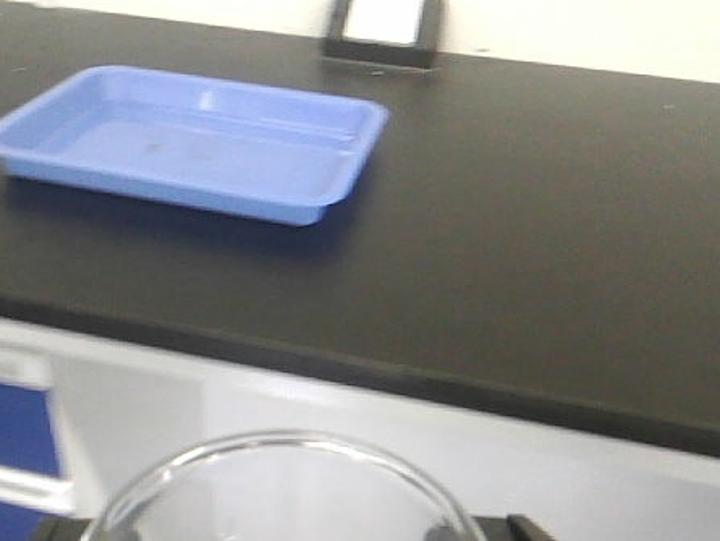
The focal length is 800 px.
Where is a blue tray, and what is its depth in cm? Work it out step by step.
Position in the image: (245, 149)
Endpoints: (11, 113), (361, 167)
Span in the image = √((361 - 11)² + (167 - 113)²) = 354 px
Actual span ≈ 33.3 cm
Distance = focal length · actual span / span in the image = 800 · 33.3 / 354 = 75.3 cm
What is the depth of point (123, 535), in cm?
11.4
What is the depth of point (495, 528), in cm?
11.9
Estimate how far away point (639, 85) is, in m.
0.994
